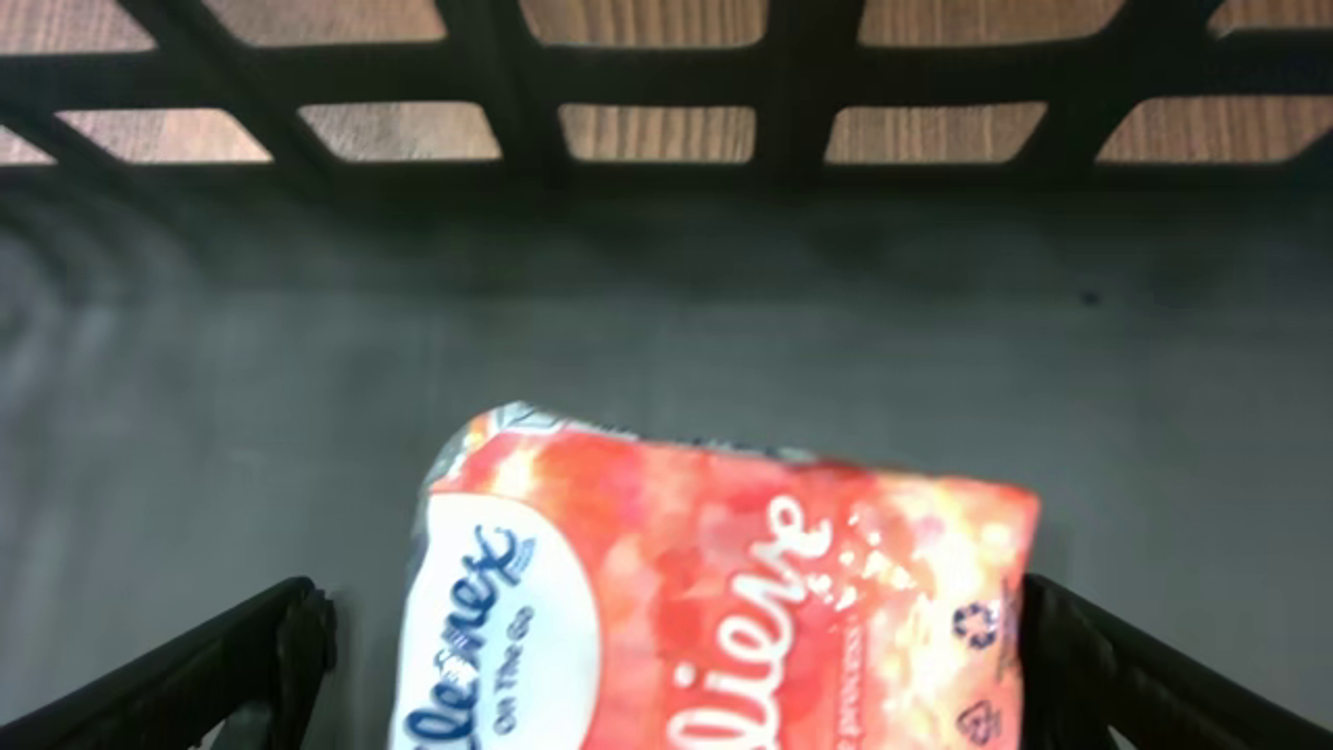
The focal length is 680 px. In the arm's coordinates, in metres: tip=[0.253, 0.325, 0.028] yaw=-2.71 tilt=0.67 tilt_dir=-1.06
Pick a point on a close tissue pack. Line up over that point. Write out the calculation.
Close tissue pack: pixel (709, 607)
Going straight down, the gripper lands at: (660, 615)
Gap right in the picture ≈ 0.007 m
Gap up in the picture ≈ 0.005 m
Picture right, in the arm's axes = (cos(yaw), sin(yaw)) = (cos(-2.71), sin(-2.71)) = (-0.908, -0.418)
Picture up, in the arm's axes = (-sin(yaw), cos(yaw)) = (0.418, -0.908)
Move = gap right · picture right + gap up · picture up = 0.007 · (-0.908, -0.418) + 0.005 · (0.418, -0.908) = (-0.004, -0.007) m
Goal = tip + move = (0.253, 0.325) + (-0.004, -0.007) = (0.249, 0.318) m
Length of the move = √((-0.004)² + (-0.007)²) = 0.008 m
Lined up already (within 0.02 m)? 0.008 < 0.02, so yes
